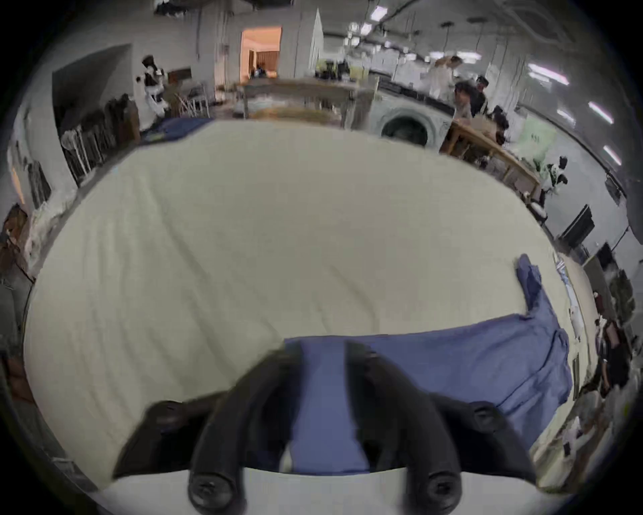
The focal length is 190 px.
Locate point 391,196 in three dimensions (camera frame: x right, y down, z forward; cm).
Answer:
(14.1, -12.3, 35.6)

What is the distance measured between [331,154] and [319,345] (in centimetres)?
44.6

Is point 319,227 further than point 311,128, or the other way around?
point 311,128

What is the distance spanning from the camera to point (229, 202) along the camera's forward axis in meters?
0.279

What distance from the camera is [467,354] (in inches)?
6.91

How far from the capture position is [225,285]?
195 millimetres

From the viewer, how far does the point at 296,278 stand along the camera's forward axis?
0.216m

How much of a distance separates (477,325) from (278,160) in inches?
19.18

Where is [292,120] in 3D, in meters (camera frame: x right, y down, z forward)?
(-0.201, -0.956, 1.098)

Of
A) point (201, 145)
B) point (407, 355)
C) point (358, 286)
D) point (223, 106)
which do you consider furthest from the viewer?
point (223, 106)

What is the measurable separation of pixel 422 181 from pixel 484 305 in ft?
1.162

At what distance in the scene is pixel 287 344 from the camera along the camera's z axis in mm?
171

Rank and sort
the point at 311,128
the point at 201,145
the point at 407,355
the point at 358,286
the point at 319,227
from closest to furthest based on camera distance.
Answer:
the point at 407,355 → the point at 358,286 → the point at 319,227 → the point at 201,145 → the point at 311,128

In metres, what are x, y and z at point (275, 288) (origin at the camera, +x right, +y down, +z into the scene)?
(-0.051, 0.034, 0.203)

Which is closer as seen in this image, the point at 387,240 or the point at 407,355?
the point at 407,355

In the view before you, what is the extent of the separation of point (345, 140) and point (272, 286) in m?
0.550

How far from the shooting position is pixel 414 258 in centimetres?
26.2

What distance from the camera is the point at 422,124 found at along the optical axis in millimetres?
953

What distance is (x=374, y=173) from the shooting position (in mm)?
411

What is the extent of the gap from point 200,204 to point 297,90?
1162 mm

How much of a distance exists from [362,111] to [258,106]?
182.8 centimetres

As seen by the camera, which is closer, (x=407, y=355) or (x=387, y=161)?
(x=407, y=355)

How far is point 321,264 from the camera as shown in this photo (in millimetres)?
233
